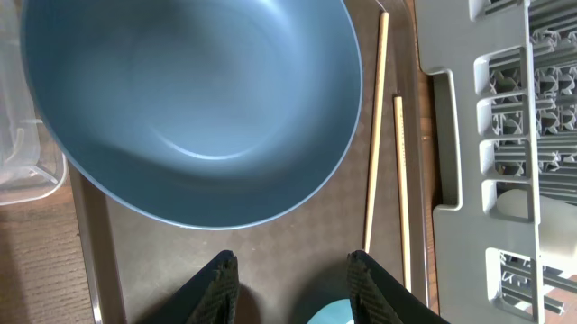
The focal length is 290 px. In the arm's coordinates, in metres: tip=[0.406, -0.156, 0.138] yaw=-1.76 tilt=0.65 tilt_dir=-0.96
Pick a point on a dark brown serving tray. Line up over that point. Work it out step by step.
Dark brown serving tray: at (145, 255)
Where the gripper would land: (214, 215)
Error right in the picture ≈ -0.038 m
Error up in the picture ≈ -0.034 m
Picture right, in the arm's axes = (cos(yaw), sin(yaw)) = (cos(-1.76), sin(-1.76)) = (-0.188, -0.982)
Picture up, in the arm's axes = (-sin(yaw), cos(yaw)) = (0.982, -0.188)
Move = error right × picture right + error up × picture up = -0.038 × (-0.188, -0.982) + (-0.034) × (0.982, -0.188) = (-0.026, 0.044) m
New position = tip + move = (0.406, -0.156) + (-0.026, 0.044) = (0.380, -0.112) m
Length of the move = √((-0.026)² + 0.044²) = 0.051 m
Lined up already (within 0.02 m)? 0.051 ≥ 0.02, so no
